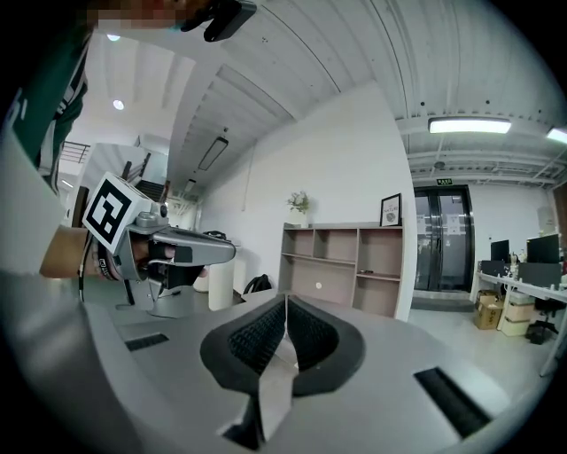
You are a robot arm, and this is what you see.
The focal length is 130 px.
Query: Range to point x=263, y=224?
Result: 158.5 centimetres
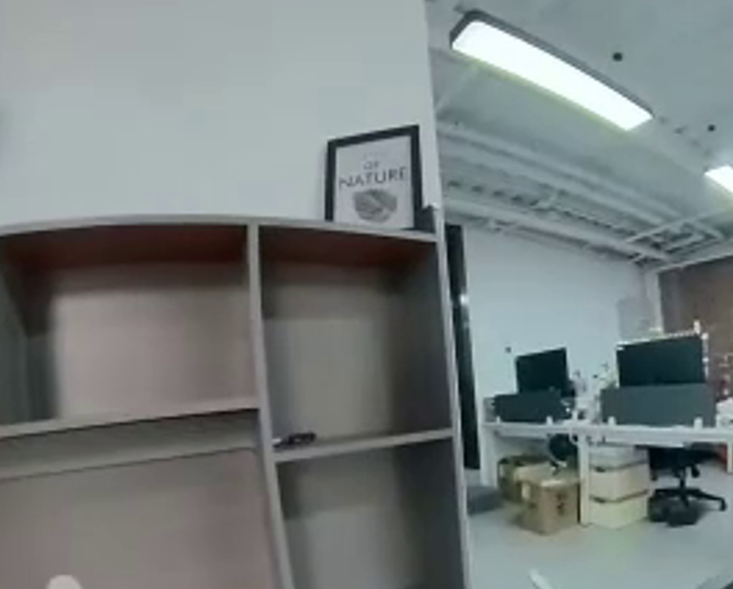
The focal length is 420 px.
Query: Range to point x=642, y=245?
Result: 449.5 centimetres
